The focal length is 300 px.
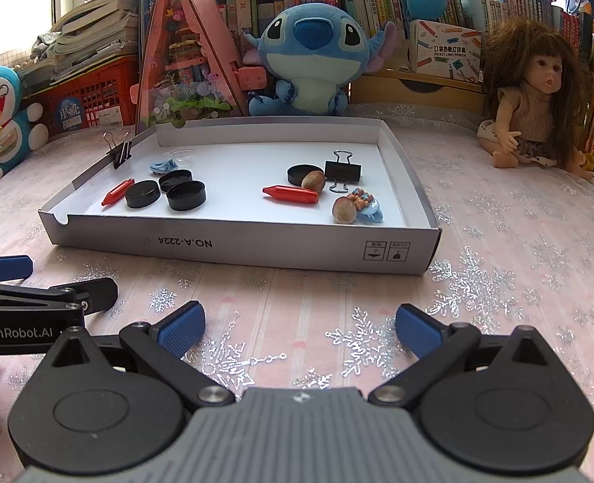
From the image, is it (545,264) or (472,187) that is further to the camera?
(472,187)

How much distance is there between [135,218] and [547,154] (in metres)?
0.515

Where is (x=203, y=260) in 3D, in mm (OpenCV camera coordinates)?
(-58, 12, 183)

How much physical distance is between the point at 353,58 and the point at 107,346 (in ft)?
1.267

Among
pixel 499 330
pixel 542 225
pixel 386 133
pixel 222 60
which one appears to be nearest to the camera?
pixel 499 330

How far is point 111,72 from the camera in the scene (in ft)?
1.346

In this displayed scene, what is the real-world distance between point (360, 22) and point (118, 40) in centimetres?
42.2

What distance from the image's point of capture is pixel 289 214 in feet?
0.753

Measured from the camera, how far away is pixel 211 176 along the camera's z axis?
28.5 cm

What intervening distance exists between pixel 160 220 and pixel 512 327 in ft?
0.720

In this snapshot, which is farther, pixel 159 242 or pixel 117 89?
pixel 117 89

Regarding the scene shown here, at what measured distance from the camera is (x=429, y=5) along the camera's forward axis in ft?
1.114

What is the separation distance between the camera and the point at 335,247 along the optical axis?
16.9 cm

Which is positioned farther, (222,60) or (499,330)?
(222,60)

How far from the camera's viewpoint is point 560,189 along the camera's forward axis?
0.272 m

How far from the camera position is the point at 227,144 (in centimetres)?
35.7

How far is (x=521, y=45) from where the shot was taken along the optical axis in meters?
0.256

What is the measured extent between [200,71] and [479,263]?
40.0 centimetres

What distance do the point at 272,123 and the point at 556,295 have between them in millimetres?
341

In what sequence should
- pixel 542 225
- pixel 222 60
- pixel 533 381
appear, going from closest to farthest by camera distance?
pixel 533 381 → pixel 542 225 → pixel 222 60

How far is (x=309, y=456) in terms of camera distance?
0.041m

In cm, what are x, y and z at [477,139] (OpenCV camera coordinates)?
(28.1, -15.7, 39.2)

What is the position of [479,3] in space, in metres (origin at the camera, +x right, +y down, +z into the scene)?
(0.310, -0.403, 0.319)
